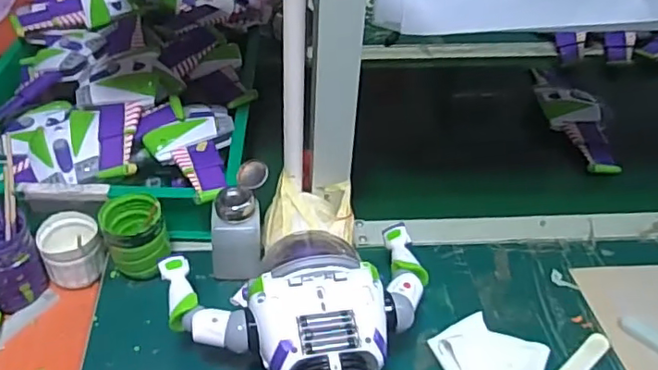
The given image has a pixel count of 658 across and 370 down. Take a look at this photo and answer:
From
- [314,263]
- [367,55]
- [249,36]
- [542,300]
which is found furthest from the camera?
[367,55]

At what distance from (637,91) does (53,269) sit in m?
0.992

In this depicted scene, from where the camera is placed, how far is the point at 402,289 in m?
0.552

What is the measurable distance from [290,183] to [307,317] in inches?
6.33

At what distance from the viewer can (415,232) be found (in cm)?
76.2

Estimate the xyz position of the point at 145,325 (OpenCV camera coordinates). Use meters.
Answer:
(-0.187, 0.143, 0.577)

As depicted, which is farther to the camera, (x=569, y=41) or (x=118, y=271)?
(x=569, y=41)

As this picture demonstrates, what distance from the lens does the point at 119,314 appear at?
58.3cm

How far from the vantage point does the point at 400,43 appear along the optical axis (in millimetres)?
1063

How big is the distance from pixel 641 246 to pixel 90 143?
666 mm

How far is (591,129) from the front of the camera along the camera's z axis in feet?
2.796

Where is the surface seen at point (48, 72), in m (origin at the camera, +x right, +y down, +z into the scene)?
(-0.378, -0.152, 0.750)

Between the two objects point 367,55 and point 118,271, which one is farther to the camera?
point 367,55

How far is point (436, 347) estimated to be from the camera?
577 mm

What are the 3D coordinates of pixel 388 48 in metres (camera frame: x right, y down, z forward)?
(0.105, -0.243, 1.041)

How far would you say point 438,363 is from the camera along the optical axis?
572mm

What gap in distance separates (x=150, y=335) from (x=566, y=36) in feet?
2.894

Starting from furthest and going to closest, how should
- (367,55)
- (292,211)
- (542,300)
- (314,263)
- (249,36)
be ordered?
(367,55)
(249,36)
(542,300)
(292,211)
(314,263)

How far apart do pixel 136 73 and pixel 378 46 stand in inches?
18.92

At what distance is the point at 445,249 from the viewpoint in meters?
0.685

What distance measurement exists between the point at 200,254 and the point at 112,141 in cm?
16.9

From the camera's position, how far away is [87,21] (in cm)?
83.6

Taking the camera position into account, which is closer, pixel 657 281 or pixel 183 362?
pixel 183 362
